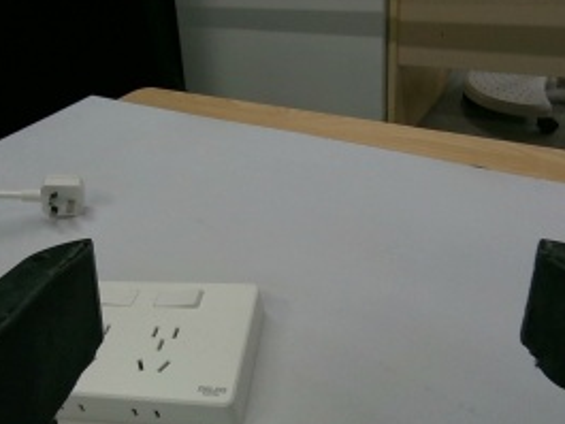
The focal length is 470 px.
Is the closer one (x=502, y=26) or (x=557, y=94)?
(x=502, y=26)

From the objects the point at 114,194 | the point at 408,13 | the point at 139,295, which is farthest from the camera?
the point at 408,13

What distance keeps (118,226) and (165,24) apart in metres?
1.35

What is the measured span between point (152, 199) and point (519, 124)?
1.61m

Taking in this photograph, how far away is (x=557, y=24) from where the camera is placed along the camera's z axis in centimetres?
121.6

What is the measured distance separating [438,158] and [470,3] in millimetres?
1032

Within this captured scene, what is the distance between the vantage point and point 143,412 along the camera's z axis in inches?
9.23

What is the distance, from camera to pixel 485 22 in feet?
4.25

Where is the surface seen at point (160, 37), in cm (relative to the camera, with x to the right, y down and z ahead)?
(-40.7, -58.3, 154.9)

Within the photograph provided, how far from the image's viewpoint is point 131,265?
35.5 centimetres

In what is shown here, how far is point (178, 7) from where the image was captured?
170.2 centimetres

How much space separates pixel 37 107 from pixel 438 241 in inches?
45.89

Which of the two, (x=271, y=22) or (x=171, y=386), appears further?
(x=271, y=22)

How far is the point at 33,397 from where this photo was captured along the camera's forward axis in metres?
0.07

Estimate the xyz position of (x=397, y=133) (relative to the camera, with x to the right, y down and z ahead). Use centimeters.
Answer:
(12.7, -8.7, 52.2)

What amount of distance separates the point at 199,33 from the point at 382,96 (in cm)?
71.9

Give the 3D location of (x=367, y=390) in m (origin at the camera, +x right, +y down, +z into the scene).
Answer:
(0.045, 0.096, 0.246)

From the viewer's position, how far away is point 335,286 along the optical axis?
31.3 centimetres

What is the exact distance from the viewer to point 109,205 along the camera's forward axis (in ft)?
1.42

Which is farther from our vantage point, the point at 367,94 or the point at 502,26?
the point at 367,94

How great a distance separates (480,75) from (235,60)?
3.072 ft

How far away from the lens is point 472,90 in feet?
5.77

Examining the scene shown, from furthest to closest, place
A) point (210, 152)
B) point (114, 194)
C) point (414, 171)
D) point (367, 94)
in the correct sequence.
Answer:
1. point (367, 94)
2. point (210, 152)
3. point (114, 194)
4. point (414, 171)
